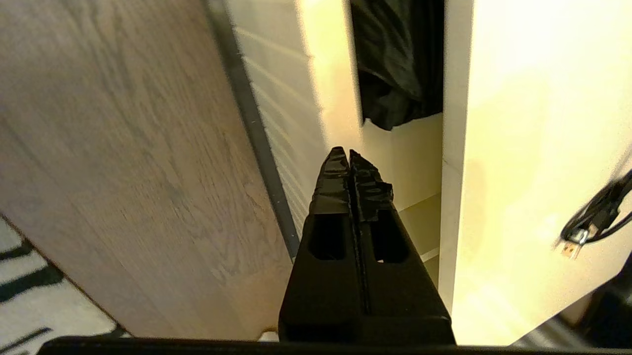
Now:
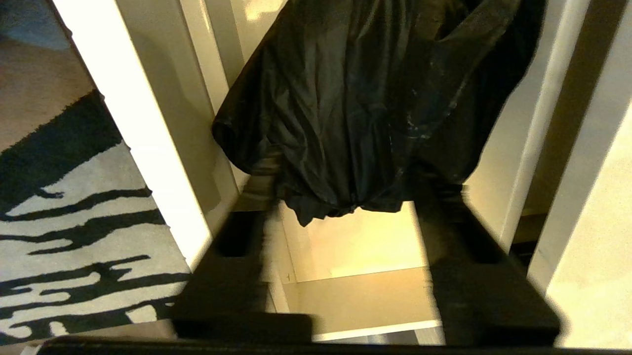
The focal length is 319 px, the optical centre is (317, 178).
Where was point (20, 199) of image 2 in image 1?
out of view
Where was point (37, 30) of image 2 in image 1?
out of view
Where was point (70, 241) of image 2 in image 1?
out of view
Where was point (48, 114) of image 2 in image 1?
out of view
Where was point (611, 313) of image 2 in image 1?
[516, 205]
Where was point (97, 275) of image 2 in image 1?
out of view
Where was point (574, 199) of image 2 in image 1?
[458, 87]
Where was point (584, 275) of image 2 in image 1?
[486, 168]
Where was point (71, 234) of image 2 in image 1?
out of view
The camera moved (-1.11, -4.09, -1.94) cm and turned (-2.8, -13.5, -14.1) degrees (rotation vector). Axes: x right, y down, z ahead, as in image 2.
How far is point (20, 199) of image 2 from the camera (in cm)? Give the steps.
In image 1: out of view, so can't triangulate
Estimated depth ~ 60.0 cm
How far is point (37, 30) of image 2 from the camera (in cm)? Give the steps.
In image 1: out of view, so can't triangulate
Estimated depth ~ 46.0 cm
